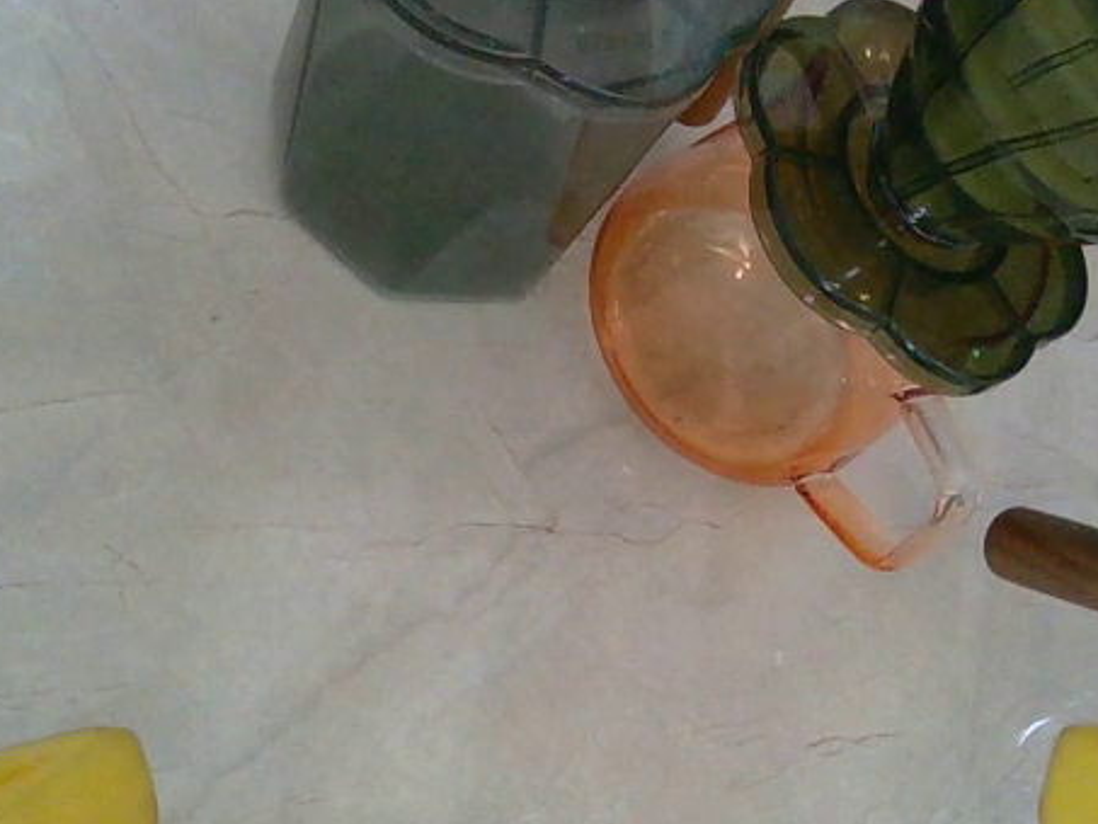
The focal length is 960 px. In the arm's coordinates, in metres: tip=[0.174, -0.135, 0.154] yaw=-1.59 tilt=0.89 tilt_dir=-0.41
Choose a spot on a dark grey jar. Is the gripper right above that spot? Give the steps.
Dark grey jar: pixel (422, 151)
Going straight down, the gripper lands at: (326, 773)
Gap right in the image ~ -0.002 m
Gap up in the image ~ 0.121 m
Image right, in the arm's axes = (cos(yaw), sin(yaw)) = (cos(-1.59), sin(-1.59)) = (-0.019, -1.000)
Image up, in the arm's axes = (-sin(yaw), cos(yaw)) = (1.000, -0.019)
Move = gap right * image right + gap up * image up = -0.002 * (-0.019, -1.000) + 0.121 * (1.000, -0.019) = (0.121, 0.000) m
New position = tip + move = (0.174, -0.135) + (0.121, 0.000) = (0.295, -0.135) m
Distance to move = sqrt(0.121**2 + 0.000**2) = 0.121 m
Lined up (within 0.02 m)? 0.121 >= 0.02, so no
